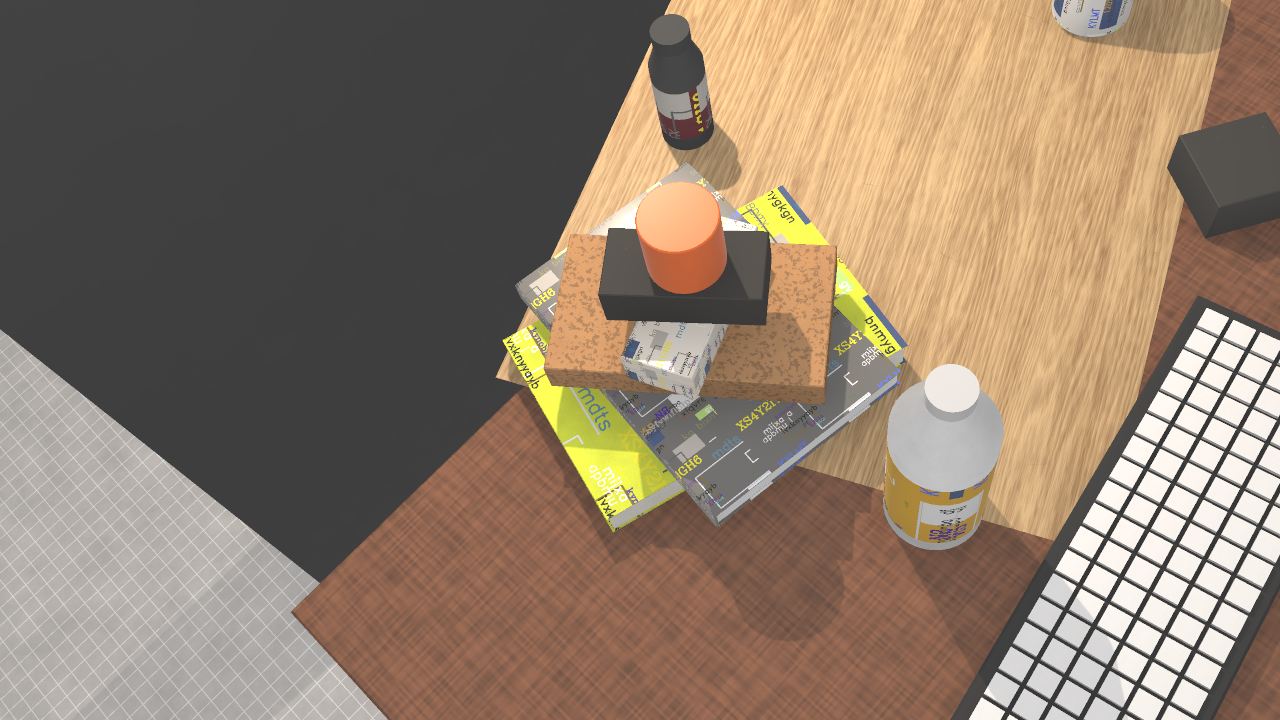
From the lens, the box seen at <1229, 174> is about 894 millimeters away.
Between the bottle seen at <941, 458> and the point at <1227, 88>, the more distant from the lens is the point at <1227, 88>.
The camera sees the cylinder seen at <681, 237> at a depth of 759 millimeters.
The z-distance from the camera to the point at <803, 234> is 942 millimeters.
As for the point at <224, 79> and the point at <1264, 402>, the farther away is the point at <224, 79>.
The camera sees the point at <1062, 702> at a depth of 772 millimeters.
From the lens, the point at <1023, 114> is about 993 millimeters away.
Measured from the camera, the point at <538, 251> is 1443 millimeters away.
